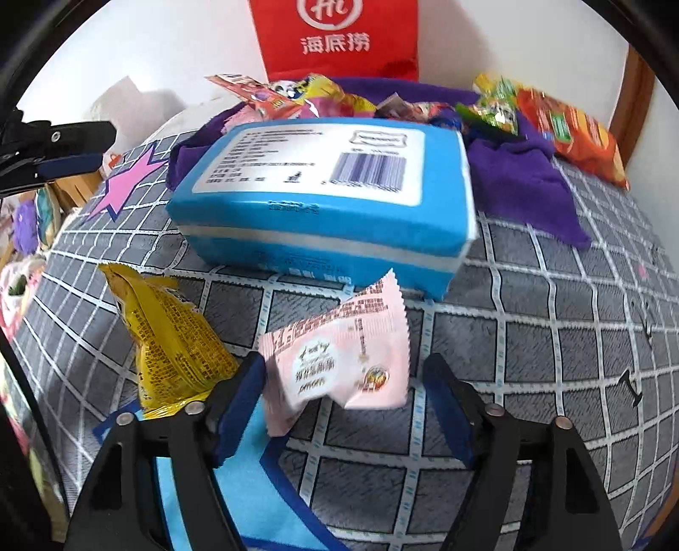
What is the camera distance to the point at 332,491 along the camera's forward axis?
0.086m

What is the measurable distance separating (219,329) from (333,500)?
0.346ft

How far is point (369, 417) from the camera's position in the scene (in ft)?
0.345

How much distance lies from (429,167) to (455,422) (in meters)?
0.102

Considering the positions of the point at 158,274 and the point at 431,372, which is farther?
the point at 158,274

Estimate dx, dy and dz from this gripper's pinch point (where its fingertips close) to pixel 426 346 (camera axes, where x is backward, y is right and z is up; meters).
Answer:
(0.009, 0.039, 0.009)

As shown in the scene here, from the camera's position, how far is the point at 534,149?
0.164 metres

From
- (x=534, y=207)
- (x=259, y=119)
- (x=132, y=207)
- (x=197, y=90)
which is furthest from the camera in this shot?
(x=197, y=90)

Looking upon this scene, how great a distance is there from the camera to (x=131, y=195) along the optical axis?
0.231m

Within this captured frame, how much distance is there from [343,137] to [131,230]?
22.2 cm

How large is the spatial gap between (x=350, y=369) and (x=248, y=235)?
0.081m

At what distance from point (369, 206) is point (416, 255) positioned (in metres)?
0.029

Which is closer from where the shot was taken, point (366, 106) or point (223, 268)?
point (223, 268)

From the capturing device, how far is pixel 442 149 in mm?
110

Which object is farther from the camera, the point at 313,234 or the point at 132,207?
the point at 132,207

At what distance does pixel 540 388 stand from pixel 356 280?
117 mm

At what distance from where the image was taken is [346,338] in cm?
9.7

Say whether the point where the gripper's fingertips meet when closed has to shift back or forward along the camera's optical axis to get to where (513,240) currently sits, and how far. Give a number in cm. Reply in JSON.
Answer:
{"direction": "forward", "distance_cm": 2.3}

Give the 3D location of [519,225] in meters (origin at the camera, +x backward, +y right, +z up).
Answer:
(-0.159, 0.129, 0.047)

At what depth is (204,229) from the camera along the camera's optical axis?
0.125 metres

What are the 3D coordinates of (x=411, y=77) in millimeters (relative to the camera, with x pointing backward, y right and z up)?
(-266, 92, 294)

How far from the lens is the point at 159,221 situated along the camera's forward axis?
191 millimetres

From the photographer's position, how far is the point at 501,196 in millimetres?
152

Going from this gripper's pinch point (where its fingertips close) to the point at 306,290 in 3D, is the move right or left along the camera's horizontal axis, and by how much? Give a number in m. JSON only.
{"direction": "left", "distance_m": 0.021}

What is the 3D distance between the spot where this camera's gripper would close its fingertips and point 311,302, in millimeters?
35

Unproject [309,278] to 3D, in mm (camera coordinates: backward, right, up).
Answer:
(-141, -19, 5)

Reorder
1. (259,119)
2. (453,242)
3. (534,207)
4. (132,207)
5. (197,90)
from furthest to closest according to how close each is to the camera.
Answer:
(197,90) > (132,207) > (259,119) > (534,207) > (453,242)
